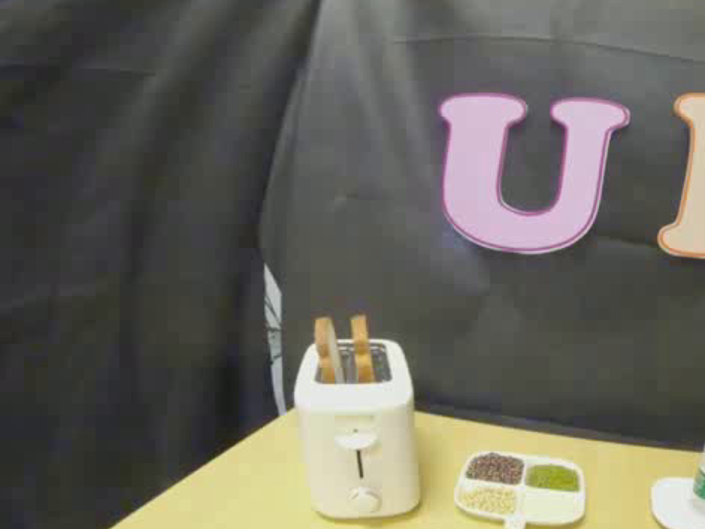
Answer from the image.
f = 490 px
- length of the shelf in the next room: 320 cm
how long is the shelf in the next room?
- the shelf in the next room is 320 cm long.
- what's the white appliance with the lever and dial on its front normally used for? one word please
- toasting
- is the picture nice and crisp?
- not really, it's a bit soft and grainy, though the main objects are still easy to make out.
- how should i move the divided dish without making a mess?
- keep it level and lift it slowly so the small grains and beans don't spill out of their sections.
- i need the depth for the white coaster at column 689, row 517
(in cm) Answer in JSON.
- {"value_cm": 38.9}
